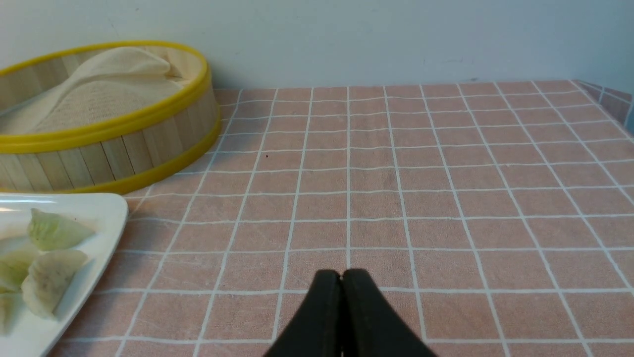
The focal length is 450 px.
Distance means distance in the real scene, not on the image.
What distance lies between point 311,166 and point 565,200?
0.703 ft

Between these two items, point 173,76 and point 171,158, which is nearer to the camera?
point 171,158

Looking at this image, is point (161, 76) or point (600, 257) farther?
point (161, 76)

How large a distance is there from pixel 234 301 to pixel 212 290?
0.060ft

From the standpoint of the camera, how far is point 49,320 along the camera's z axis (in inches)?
10.87

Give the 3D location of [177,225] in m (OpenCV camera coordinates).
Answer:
(-0.110, 0.034, 0.355)

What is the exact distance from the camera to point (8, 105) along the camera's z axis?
49.3cm

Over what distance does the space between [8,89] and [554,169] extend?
0.565 m

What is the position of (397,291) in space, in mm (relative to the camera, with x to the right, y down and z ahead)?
(52, 71, 292)

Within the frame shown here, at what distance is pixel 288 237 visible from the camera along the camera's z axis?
338 mm

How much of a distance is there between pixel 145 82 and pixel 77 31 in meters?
0.136

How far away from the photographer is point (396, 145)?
0.445 meters

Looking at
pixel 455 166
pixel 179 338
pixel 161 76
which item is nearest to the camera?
pixel 179 338

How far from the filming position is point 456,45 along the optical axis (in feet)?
1.781

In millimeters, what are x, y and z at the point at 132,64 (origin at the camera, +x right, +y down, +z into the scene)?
(-211, -135, 516)

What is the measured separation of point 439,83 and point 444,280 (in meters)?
0.340

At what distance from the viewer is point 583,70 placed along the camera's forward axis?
0.553 metres

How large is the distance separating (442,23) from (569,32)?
0.149 meters

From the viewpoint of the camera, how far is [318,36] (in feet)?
1.786

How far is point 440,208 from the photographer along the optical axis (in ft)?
1.183

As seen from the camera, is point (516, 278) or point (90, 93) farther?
point (90, 93)

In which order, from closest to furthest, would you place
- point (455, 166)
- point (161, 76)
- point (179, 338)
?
point (179, 338)
point (455, 166)
point (161, 76)

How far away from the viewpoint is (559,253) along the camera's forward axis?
31.5 centimetres
